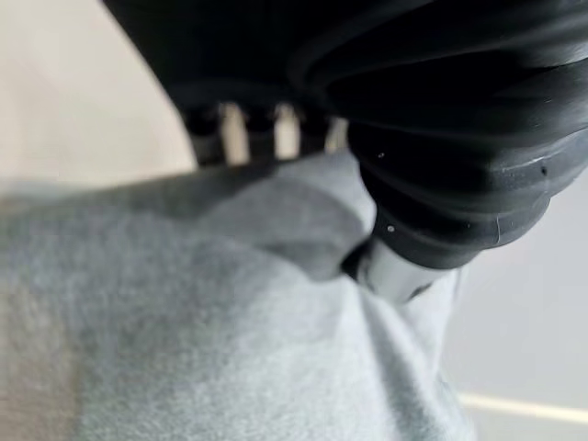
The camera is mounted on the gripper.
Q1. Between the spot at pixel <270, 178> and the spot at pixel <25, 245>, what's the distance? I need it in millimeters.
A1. 73mm

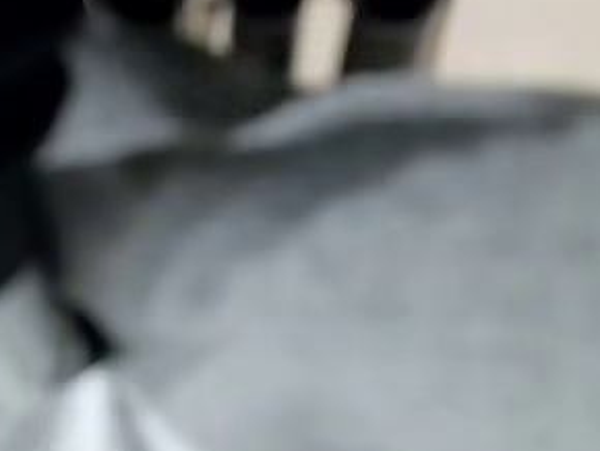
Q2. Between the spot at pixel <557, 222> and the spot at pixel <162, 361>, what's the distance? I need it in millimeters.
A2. 54mm

